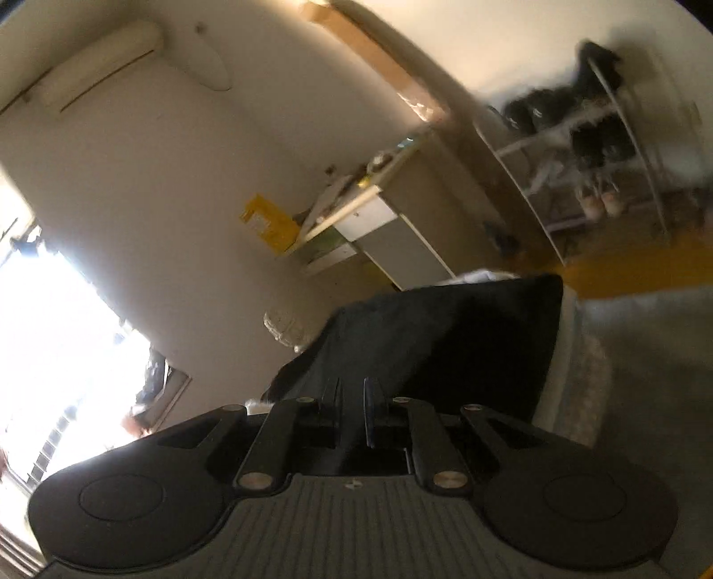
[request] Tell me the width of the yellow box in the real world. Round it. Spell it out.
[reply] seventeen centimetres
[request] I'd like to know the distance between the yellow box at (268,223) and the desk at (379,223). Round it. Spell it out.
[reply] sixty centimetres
